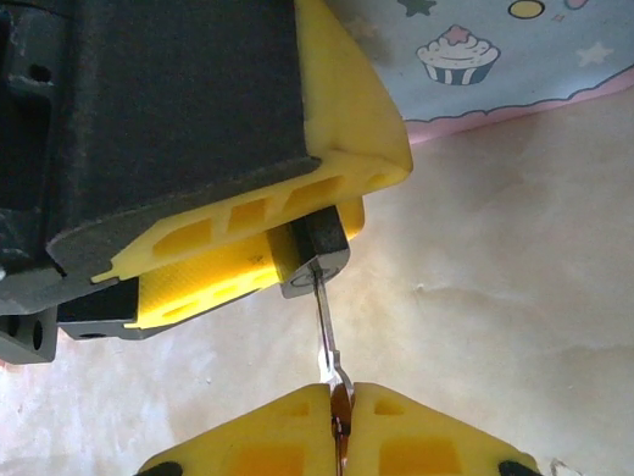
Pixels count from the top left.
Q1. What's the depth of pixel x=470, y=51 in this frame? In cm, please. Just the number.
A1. 9.8

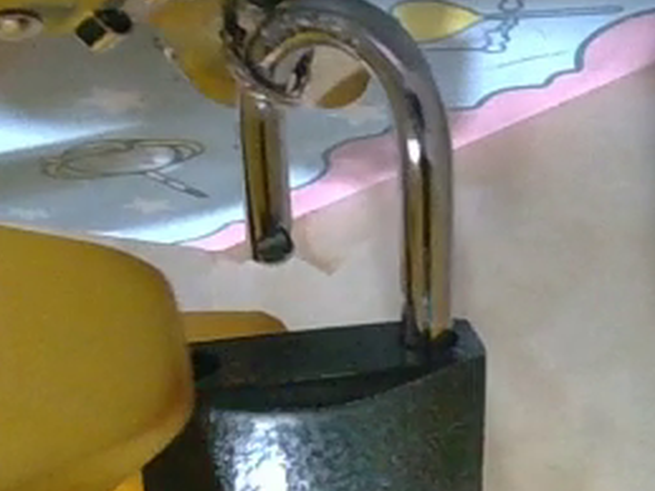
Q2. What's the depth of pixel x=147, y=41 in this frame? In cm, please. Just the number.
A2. 10.3

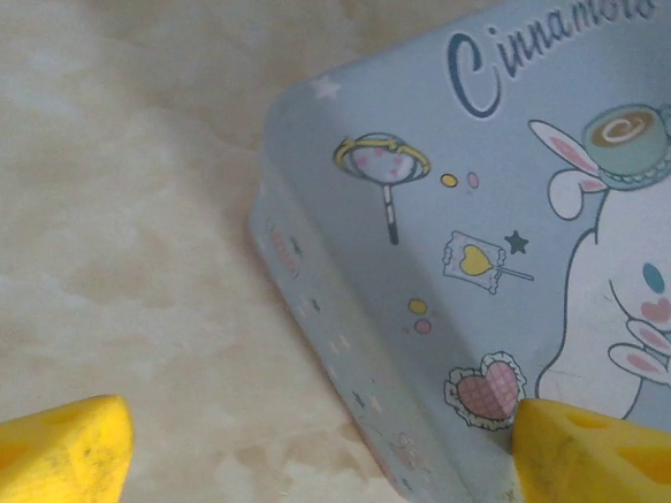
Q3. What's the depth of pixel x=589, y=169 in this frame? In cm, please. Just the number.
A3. 11.8

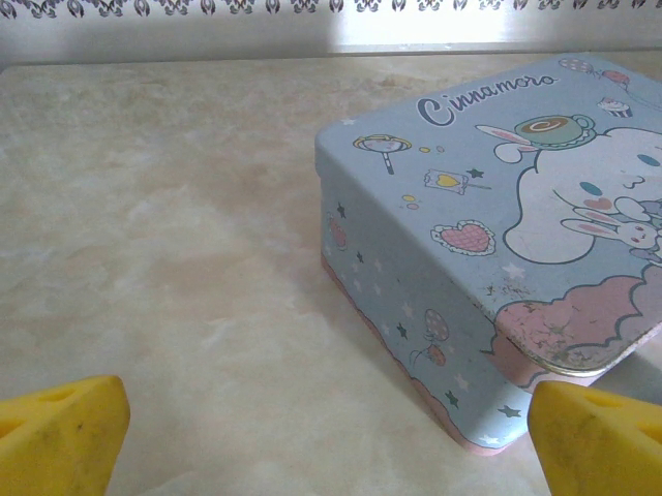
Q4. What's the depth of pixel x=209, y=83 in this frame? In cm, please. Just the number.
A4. 36.0

